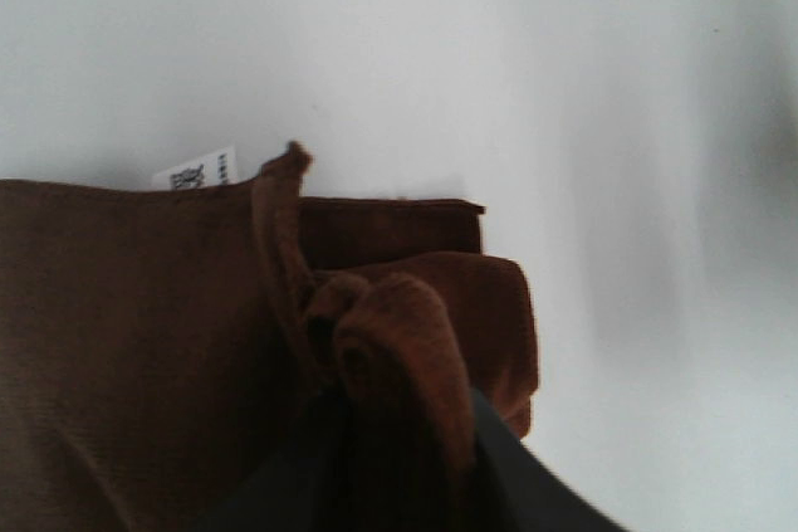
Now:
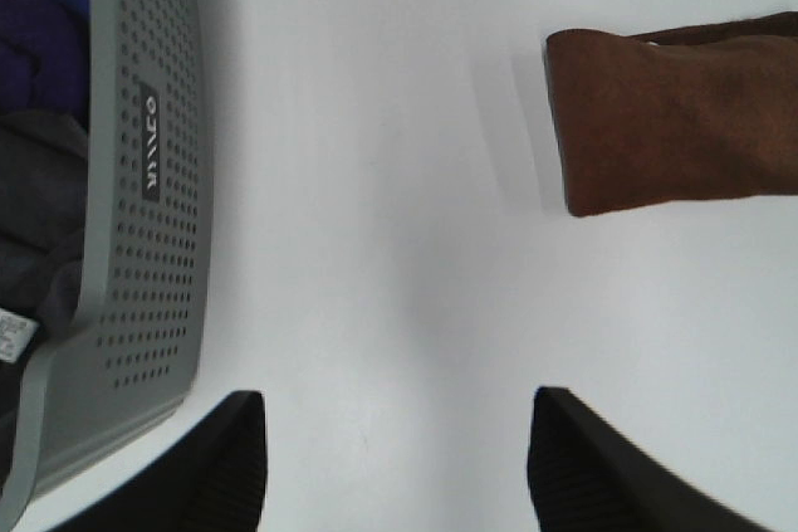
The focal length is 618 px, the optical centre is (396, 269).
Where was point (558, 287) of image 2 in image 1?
out of view
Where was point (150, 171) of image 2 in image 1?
out of view
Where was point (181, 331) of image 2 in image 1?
out of view
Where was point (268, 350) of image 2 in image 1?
out of view
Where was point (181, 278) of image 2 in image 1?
out of view
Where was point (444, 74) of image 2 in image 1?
out of view
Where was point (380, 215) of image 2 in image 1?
out of view
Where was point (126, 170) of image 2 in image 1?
out of view
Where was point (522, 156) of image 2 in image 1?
out of view
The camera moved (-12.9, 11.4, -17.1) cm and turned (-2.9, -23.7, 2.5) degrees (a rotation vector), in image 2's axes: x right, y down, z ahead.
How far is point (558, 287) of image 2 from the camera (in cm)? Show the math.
Match in image 1: out of view, so can't triangulate
Estimated depth: about 40.0 cm
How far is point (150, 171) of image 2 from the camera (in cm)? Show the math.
Match in image 1: out of view, so can't triangulate
Estimated depth: about 30.8 cm
